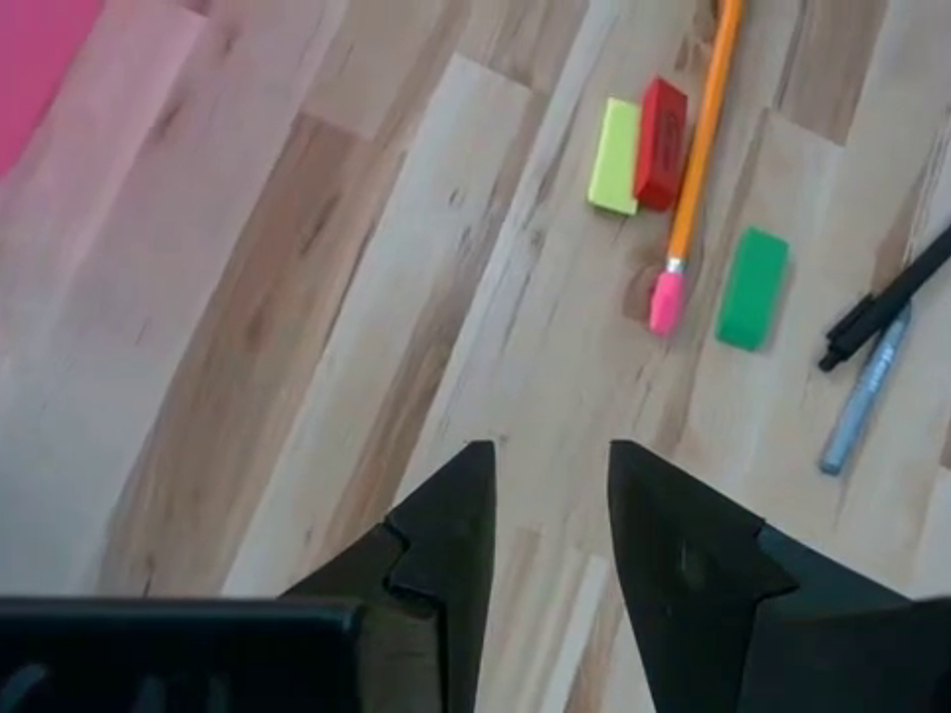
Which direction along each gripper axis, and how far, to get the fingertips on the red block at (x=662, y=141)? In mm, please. 54 mm right, then 51 mm up, then 178 mm forward
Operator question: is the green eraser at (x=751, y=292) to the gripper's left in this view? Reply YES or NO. NO
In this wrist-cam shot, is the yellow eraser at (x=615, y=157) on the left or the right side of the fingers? right
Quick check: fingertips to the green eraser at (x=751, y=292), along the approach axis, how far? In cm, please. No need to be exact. 17 cm
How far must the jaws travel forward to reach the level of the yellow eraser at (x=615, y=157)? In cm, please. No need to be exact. 18 cm
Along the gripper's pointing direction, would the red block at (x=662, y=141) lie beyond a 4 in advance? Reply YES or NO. YES
